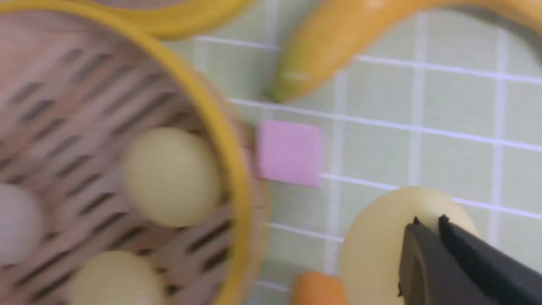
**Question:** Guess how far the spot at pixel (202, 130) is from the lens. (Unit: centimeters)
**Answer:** 24.7 centimeters

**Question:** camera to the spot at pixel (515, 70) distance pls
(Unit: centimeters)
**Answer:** 24.7 centimeters

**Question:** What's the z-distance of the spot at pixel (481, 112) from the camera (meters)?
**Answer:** 0.250 meters

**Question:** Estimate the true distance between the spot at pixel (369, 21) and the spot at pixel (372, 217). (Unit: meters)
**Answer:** 0.145 meters

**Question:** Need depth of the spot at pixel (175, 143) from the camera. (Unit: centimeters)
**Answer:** 22.4 centimeters

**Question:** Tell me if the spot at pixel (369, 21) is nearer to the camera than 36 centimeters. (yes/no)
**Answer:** yes

